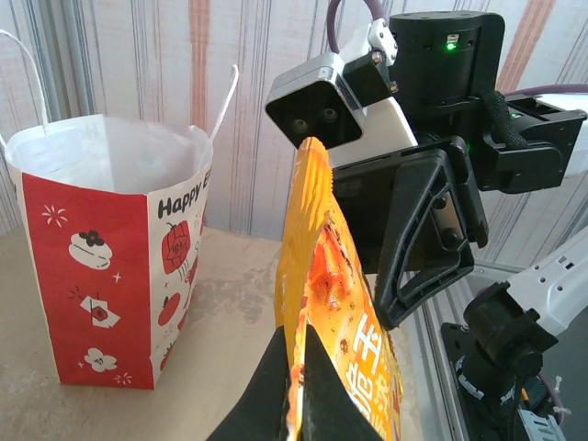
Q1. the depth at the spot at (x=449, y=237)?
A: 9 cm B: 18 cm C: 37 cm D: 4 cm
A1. B

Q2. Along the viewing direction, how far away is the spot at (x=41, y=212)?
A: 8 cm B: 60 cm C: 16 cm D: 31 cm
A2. D

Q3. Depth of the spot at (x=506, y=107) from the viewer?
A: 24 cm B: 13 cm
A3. A

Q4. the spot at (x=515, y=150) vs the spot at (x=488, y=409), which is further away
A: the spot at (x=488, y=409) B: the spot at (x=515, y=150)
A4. A

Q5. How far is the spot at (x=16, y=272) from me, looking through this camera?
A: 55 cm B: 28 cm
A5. A

